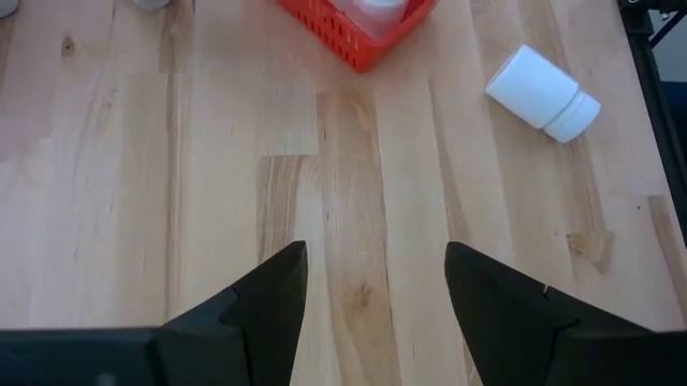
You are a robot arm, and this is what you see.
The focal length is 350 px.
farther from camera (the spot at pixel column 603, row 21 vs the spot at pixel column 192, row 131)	The spot at pixel column 603, row 21
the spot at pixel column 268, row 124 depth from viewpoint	244 millimetres
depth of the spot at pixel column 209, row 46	253 millimetres
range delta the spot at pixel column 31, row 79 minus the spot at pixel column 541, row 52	-56 millimetres
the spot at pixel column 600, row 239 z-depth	255 millimetres
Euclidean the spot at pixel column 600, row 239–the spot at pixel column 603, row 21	195 millimetres
